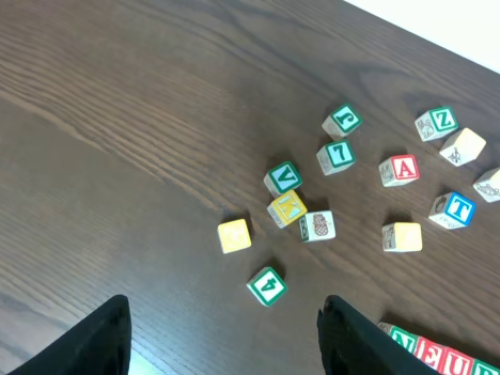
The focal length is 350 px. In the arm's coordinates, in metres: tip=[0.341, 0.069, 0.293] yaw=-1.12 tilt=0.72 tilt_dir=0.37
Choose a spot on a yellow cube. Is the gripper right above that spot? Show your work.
Yellow cube: at (233, 230)
Going straight down, the gripper lands at: (201, 291)
Gap right in the image ≈ 0.032 m
Gap up in the image ≈ 0.063 m
Image right, in the arm's axes = (cos(yaw), sin(yaw)) = (cos(-1.12), sin(-1.12)) = (0.436, -0.900)
Image up, in the arm's axes = (-sin(yaw), cos(yaw)) = (0.900, 0.436)
Move = gap right × image right + gap up × image up = 0.032 × (0.436, -0.900) + 0.063 × (0.900, 0.436) = (0.071, -0.001) m
New position = tip + move = (0.341, 0.069) + (0.071, -0.001) = (0.412, 0.068) m
Distance to move = √(0.071² + (-0.001)²) = 0.071 m
Lined up (within 0.02 m)? 0.071 ≥ 0.02, so no
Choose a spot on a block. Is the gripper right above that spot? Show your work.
Block: at (499, 183)
Going straight down, the gripper lands at: (201, 291)
Gap right in the image ≈ 0.343 m
Gap up in the image ≈ 0.124 m
Image right, in the arm's axes = (cos(yaw), sin(yaw)) = (cos(-1.12), sin(-1.12)) = (0.436, -0.900)
Image up, in the arm's axes = (-sin(yaw), cos(yaw)) = (0.900, 0.436)
Move = gap right × image right + gap up × image up = 0.343 × (0.436, -0.900) + 0.124 × (0.900, 0.436) = (0.261, -0.255) m
New position = tip + move = (0.341, 0.069) + (0.261, -0.255) = (0.602, -0.186) m
Distance to move = √(0.261² + (-0.255)²) = 0.365 m
Lined up (within 0.02 m)? 0.365 ≥ 0.02, so no
